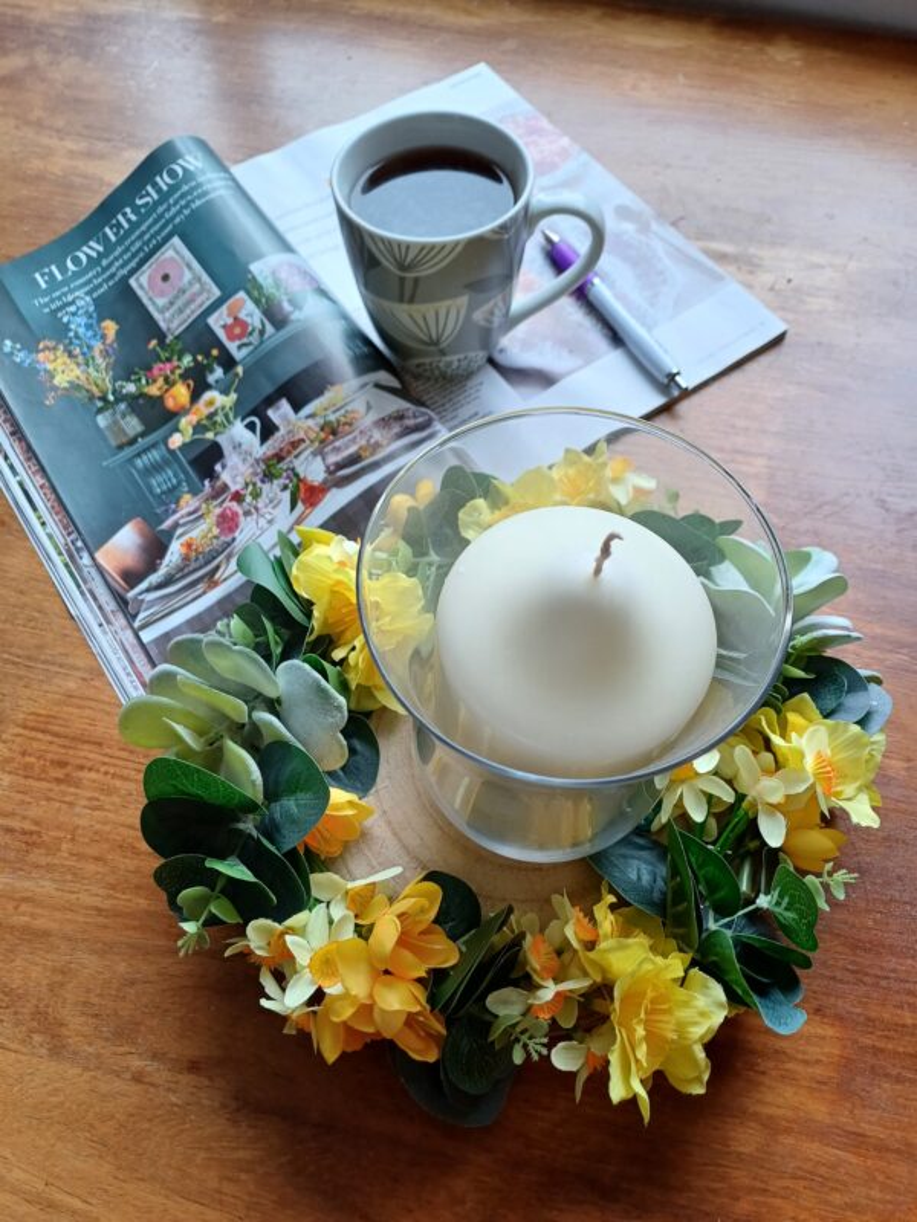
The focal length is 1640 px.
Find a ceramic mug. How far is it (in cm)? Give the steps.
Position in the image: (451, 268)
Endpoints: (430, 112), (473, 371)
Size in pixels = sqrt((473 - 430)^2 + (371 - 112)^2) = 263 px
Physical size: about 12.4 cm
Depth = focal length * physical size / size in pixels = 1640 * 12.4 / 263 = 77.3 cm
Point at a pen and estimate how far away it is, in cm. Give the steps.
Position in the image: (618, 316)
Endpoints: (541, 231), (683, 390)
Size in pixels = sqrt((683 - 541)^2 + (390 - 231)^2) = 213 px
Physical size: about 10.7 cm
Depth = focal length * physical size / size in pixels = 1640 * 10.7 / 213 = 82.4 cm
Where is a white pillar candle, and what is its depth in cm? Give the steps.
Position in the image: (573, 643)
Endpoints: (439, 610), (711, 677)
Size in pixels = sqrt((711 - 439)^2 + (677 - 610)^2) = 280 px
Physical size: about 9.9 cm
Depth = focal length * physical size / size in pixels = 1640 * 9.9 / 280 = 58.0 cm
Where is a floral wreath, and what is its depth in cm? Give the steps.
Position in the image: (437, 940)
Endpoints: (144, 775), (853, 879)
Size in pixels = sqrt((853 - 144)^2 + (879 - 775)^2) = 717 px
Physical size: about 27.2 cm
Depth = focal length * physical size / size in pixels = 1640 * 27.2 / 717 = 62.2 cm
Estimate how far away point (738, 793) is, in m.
0.64
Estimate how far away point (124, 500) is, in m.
0.78
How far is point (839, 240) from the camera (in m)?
0.85
